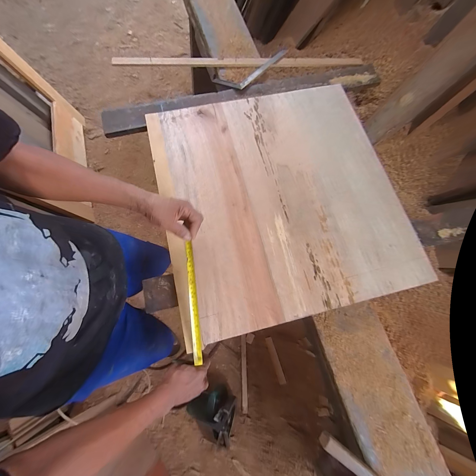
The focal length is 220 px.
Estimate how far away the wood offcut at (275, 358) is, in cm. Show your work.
Edge pixels: (267, 337), (283, 384)
Real size: about 24.7 cm
Apparent size = sqrt((283 - 267)^2 + (384 - 337)^2) = 50 px
Distance from the camera = focal length * real size / apparent size = 220 * 24.7 / 50 = 108.7 cm
